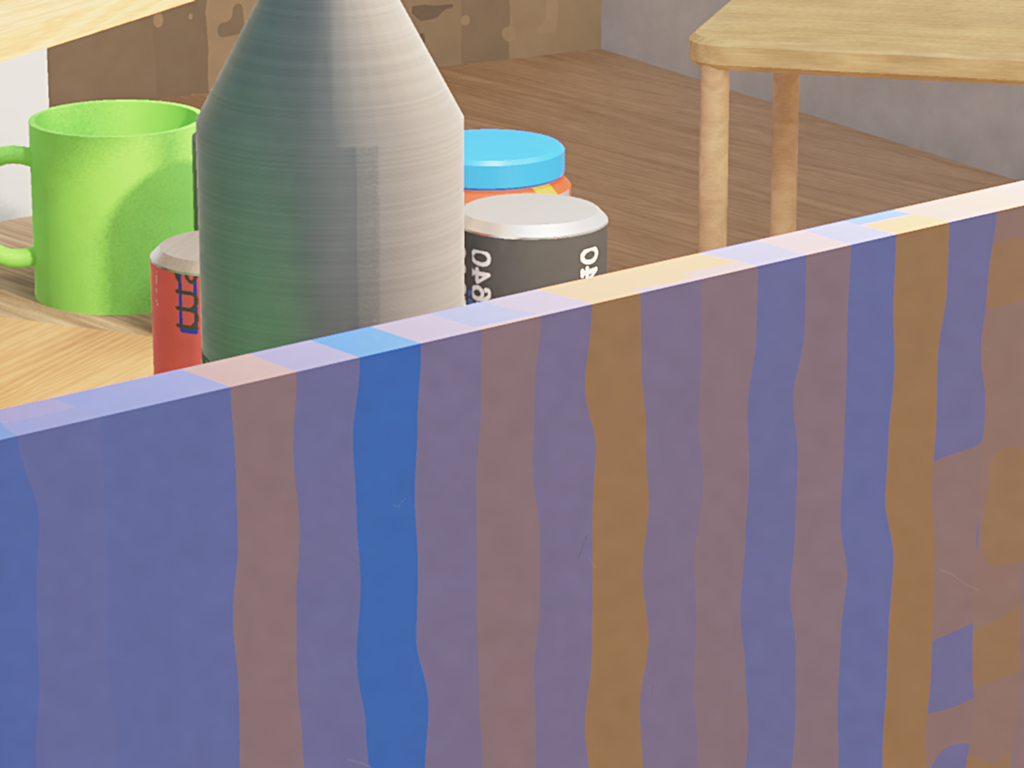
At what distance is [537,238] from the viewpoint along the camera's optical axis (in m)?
1.46

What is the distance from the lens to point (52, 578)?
801mm

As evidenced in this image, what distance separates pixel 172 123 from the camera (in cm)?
185.1

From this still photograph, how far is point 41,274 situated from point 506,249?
427 mm

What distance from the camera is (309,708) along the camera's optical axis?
2.825 feet

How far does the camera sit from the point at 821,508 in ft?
3.18

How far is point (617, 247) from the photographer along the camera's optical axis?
174.20 inches

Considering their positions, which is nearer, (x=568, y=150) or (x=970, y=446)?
(x=970, y=446)

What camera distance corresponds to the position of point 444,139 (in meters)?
1.12

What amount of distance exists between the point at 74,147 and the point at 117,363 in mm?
160

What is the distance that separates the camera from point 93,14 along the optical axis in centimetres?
140.0

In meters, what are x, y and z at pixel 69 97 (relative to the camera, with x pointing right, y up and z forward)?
(-0.665, 0.430, 5.233)

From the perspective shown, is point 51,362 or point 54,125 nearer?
point 51,362

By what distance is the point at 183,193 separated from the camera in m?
1.80

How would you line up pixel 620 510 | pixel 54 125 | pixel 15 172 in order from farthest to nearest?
pixel 15 172 → pixel 54 125 → pixel 620 510

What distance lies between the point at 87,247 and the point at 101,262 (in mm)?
10

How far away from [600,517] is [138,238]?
2.980 ft

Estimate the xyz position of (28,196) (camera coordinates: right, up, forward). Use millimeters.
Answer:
(-281, 109, 2027)

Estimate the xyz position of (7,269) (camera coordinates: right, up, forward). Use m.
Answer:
(-0.273, 0.062, 1.888)

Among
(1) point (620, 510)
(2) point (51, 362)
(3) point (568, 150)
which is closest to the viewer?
(1) point (620, 510)

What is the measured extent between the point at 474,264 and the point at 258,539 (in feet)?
2.11

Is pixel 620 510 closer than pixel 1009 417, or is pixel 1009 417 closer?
pixel 620 510

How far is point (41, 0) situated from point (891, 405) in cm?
55.0
